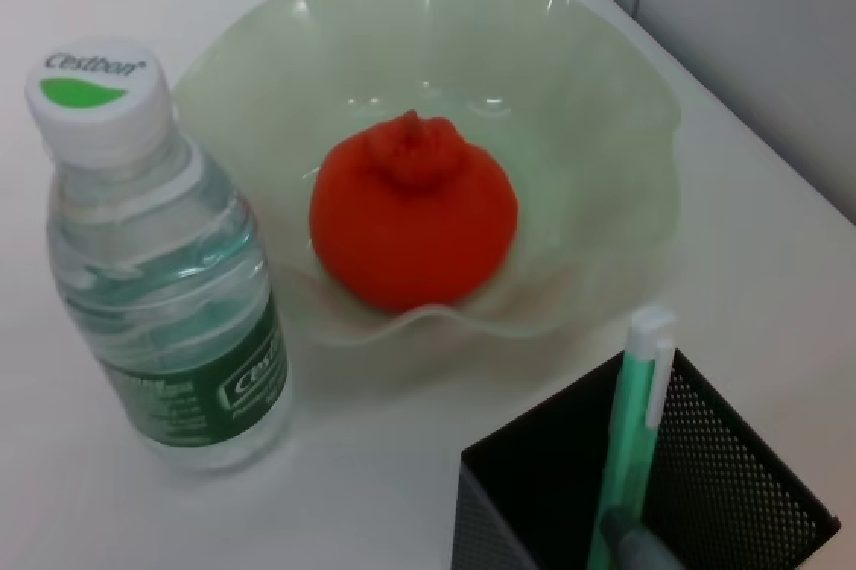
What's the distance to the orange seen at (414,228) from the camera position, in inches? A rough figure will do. It's about 14 inches away.
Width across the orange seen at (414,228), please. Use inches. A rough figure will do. Somewhere near 3 inches.
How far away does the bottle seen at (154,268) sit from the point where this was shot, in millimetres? It's roughly 255 millimetres from the lens.
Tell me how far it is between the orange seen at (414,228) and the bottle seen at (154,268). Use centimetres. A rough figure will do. I'd say 13 centimetres.
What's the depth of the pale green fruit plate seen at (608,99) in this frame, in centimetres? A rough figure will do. That's 44 centimetres.
